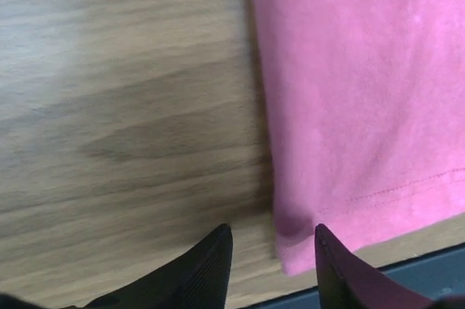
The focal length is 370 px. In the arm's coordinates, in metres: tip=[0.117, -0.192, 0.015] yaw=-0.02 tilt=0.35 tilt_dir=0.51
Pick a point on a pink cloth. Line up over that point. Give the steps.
Pink cloth: pixel (423, 76)
Going straight down, the gripper lands at: (266, 222)
Error right in the image ≈ 0.058 m
Error up in the image ≈ 0.058 m
Image right, in the arm's axes = (cos(yaw), sin(yaw)) = (cos(-0.02), sin(-0.02)) = (1.000, -0.020)
Image up, in the arm's axes = (-sin(yaw), cos(yaw)) = (0.020, 1.000)
Move = error right × image right + error up × image up = 0.058 × (1.000, -0.020) + 0.058 × (0.020, 1.000) = (0.059, 0.057) m
New position = tip + move = (0.117, -0.192) + (0.059, 0.057) = (0.176, -0.135) m
Length of the move = √(0.059² + 0.057²) = 0.082 m
Lined up before the move (within 0.02 m)? 0.082 ≥ 0.02, so no
